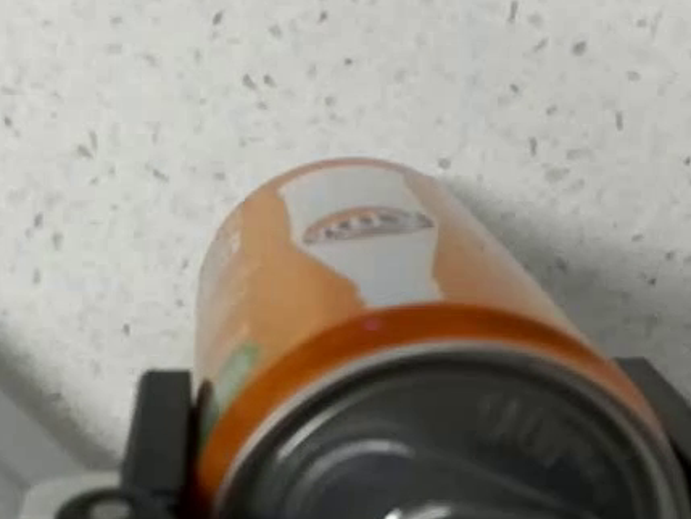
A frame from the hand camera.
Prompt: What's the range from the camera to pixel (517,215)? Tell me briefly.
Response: Estimated at 24 centimetres.

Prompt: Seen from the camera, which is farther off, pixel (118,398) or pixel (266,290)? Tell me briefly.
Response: Pixel (118,398) is deeper.

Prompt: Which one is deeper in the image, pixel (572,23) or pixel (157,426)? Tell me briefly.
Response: pixel (572,23)

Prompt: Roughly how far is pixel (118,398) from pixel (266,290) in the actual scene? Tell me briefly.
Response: Straight line: 9 centimetres.

